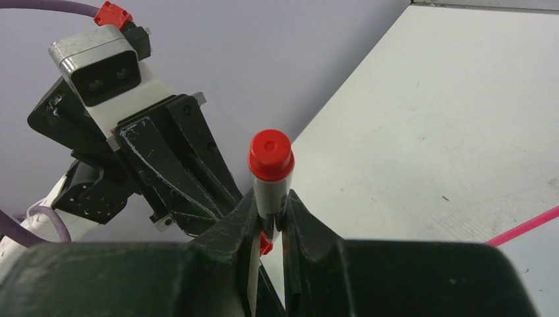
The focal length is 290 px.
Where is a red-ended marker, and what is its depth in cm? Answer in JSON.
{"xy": [270, 154], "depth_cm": 8.1}
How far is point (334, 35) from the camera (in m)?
0.726
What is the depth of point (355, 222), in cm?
53.6
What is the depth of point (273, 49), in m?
0.676
